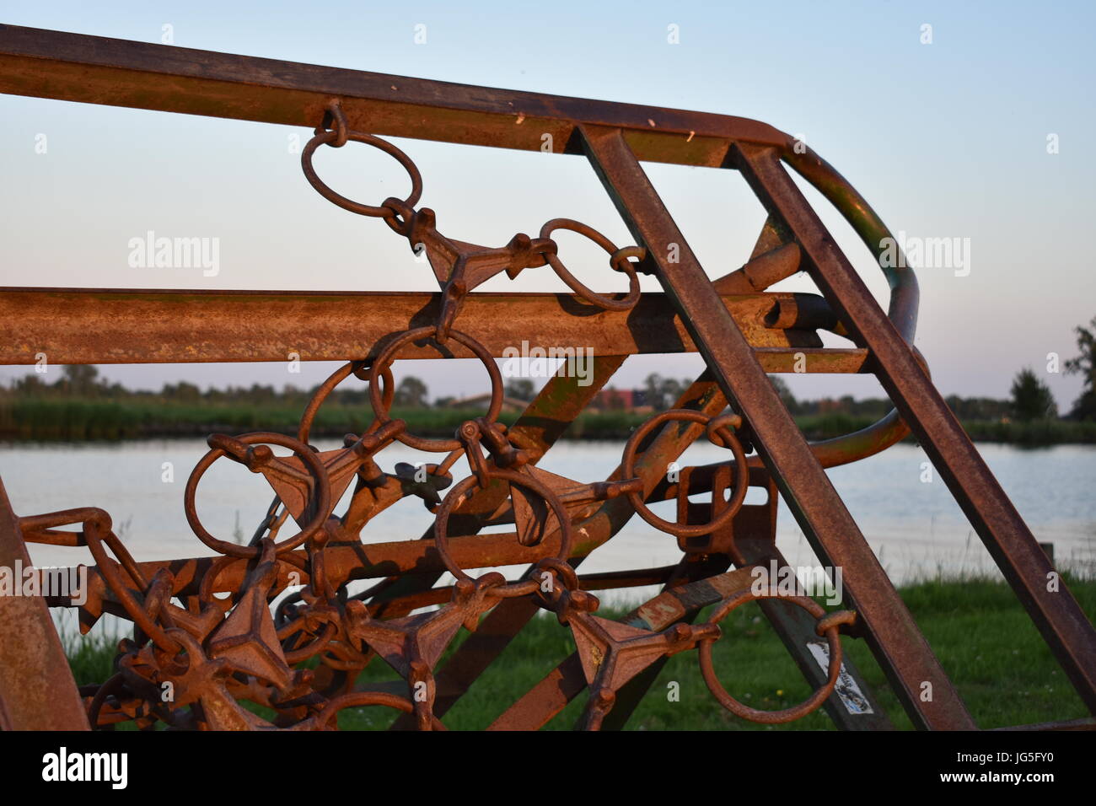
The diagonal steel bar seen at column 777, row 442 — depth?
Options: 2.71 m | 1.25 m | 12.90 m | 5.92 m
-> 1.25 m
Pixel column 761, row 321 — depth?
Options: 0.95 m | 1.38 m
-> 1.38 m
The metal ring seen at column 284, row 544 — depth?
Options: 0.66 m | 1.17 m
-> 1.17 m
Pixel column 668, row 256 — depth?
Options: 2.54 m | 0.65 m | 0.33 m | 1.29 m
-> 1.29 m
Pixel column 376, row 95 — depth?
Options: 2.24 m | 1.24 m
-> 1.24 m
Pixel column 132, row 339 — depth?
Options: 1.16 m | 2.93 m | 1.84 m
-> 1.16 m
